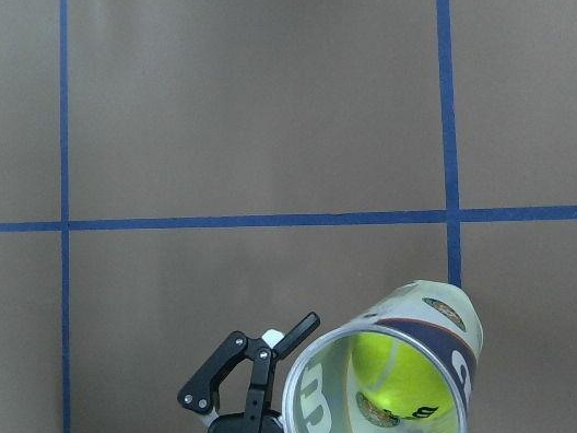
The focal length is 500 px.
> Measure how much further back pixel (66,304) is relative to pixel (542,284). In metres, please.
0.176 metres
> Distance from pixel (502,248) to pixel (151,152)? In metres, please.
0.336 metres
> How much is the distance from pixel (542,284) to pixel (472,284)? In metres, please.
0.049 metres
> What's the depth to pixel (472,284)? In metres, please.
0.387 metres
